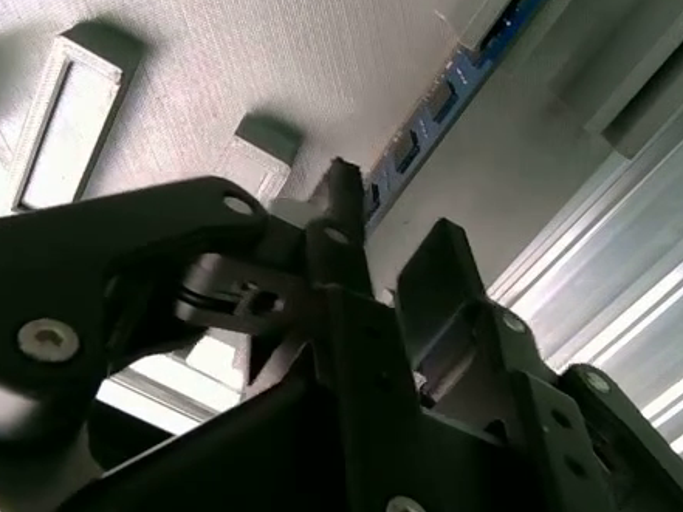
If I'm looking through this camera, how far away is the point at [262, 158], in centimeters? 16 centimeters from the camera.
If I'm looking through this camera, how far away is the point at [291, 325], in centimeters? 11 centimeters from the camera.
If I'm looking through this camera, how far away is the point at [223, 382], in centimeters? 23 centimeters from the camera.
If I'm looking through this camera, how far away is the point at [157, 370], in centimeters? 22 centimeters from the camera.
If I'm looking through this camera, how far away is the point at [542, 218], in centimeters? 18 centimeters from the camera.
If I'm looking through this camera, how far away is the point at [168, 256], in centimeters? 10 centimeters from the camera.
